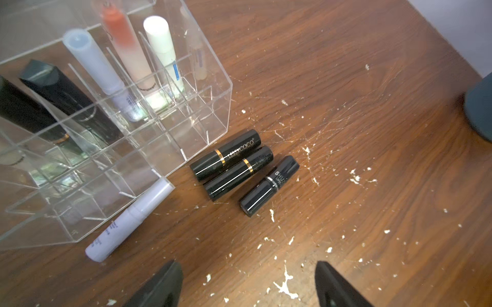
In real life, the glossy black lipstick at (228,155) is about 8.1 centimetres long.
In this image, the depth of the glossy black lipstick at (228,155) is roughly 18.6 centimetres.
